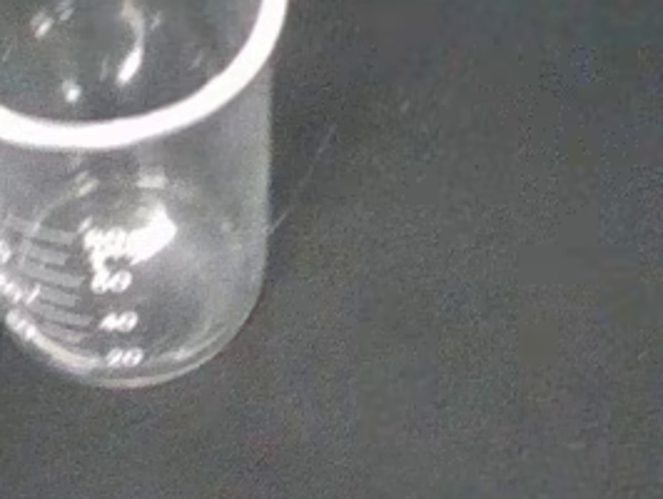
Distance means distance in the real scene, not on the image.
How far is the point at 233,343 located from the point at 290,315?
0.012 m

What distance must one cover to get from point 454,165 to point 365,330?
0.133 feet

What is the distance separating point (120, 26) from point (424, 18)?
85 millimetres

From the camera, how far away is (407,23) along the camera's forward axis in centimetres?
31.3

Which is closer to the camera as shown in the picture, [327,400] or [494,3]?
[327,400]

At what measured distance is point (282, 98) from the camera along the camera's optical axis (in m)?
0.301

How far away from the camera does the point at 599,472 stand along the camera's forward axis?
26.1cm

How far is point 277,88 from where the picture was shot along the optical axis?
0.302 metres

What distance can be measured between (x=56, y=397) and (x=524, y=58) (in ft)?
0.382

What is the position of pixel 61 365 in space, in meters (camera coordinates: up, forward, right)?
(-0.020, 0.257, -0.046)

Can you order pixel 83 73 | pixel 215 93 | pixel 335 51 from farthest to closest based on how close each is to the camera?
1. pixel 335 51
2. pixel 83 73
3. pixel 215 93

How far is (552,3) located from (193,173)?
5.05 inches

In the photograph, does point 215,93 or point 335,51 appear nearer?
point 215,93

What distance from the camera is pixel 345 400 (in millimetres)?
266

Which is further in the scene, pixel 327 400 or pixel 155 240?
pixel 327 400

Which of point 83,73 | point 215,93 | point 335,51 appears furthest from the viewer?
point 335,51

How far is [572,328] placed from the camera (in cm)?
27.6

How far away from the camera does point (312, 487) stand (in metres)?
0.257

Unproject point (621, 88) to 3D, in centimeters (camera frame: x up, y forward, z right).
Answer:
(3.1, 30.6, 5.6)

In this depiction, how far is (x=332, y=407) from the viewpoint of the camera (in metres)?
0.265

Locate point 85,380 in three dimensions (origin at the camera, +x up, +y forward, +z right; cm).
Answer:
(-2.3, 26.2, -4.3)

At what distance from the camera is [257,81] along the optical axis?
0.688 ft
